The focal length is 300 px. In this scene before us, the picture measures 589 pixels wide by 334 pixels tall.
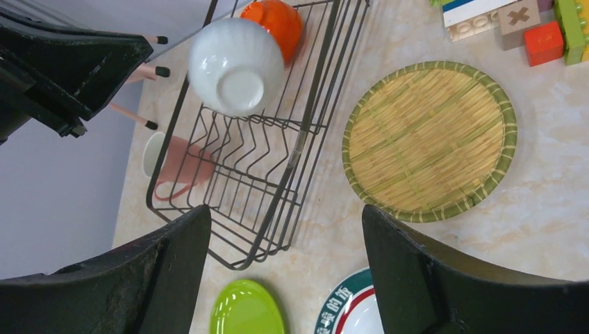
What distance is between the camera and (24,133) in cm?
68.2

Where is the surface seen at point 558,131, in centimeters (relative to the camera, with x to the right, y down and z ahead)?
(23.9, -3.4, 26.9)

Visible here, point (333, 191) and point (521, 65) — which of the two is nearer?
point (521, 65)

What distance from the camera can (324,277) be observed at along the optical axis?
0.38 m

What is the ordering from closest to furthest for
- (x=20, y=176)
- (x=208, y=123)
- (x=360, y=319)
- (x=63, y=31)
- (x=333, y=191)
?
(x=63, y=31), (x=360, y=319), (x=333, y=191), (x=208, y=123), (x=20, y=176)

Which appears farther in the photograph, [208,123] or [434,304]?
[208,123]

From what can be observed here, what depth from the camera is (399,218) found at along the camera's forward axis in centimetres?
31.5

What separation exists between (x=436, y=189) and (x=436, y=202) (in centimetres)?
1.4

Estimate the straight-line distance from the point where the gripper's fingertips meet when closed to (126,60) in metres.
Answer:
0.21

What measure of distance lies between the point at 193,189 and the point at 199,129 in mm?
129

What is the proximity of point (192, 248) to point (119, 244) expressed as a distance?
2.476 feet

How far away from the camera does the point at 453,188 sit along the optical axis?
0.30 meters

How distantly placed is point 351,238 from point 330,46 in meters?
0.28

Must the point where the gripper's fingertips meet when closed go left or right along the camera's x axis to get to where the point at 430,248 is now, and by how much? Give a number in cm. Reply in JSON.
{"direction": "right", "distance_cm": 4.5}

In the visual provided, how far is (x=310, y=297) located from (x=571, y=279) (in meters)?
0.26

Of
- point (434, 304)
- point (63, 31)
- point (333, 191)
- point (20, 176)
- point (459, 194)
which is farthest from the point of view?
point (20, 176)

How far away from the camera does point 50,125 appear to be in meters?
0.22

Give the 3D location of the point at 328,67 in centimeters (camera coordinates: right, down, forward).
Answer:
(4.8, -14.4, 42.7)

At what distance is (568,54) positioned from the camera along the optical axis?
26.1 cm

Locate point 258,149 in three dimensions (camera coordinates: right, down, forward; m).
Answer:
(-0.060, -0.032, 0.503)

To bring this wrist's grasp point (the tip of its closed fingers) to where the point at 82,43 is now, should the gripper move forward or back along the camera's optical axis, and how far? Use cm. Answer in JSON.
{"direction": "forward", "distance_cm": 7.8}

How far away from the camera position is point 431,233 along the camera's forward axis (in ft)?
1.03

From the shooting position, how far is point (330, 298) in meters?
0.34

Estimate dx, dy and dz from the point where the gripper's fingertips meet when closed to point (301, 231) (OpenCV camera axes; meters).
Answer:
(0.014, 0.066, 0.268)

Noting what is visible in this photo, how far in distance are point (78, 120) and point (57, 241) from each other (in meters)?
0.66

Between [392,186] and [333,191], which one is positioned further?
[333,191]

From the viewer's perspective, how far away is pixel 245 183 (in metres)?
0.50
